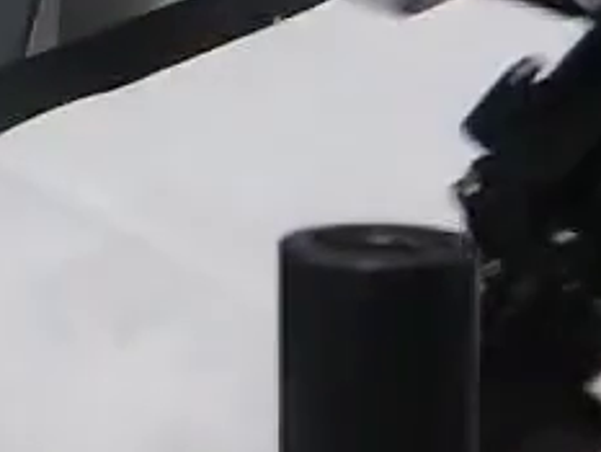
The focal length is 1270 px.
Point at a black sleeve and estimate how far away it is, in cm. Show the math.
Pixel: (377, 404)
Edge pixels: (279, 433), (475, 433)
Apparent size = 475 - 279 = 196 px
Real size: about 1.9 cm
Distance from the camera = focal length * real size / apparent size = 1270 * 1.9 / 196 = 12.3 cm
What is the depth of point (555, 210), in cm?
26.8
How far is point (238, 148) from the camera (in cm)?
65.4
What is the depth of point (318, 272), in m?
0.12
